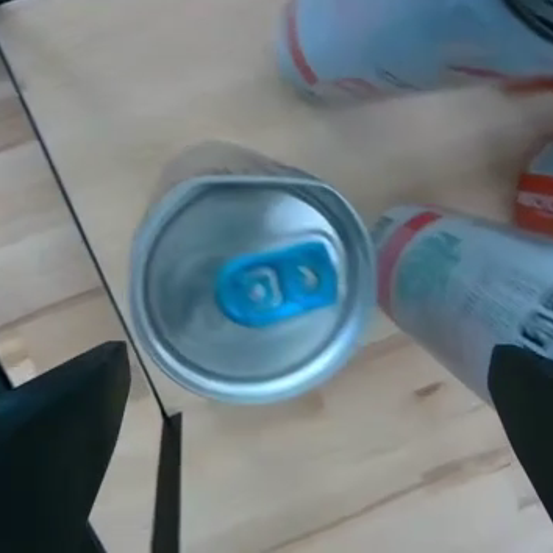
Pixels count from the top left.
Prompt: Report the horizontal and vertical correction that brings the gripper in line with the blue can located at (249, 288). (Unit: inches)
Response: left: 0.5 inches, then up: 0.8 inches

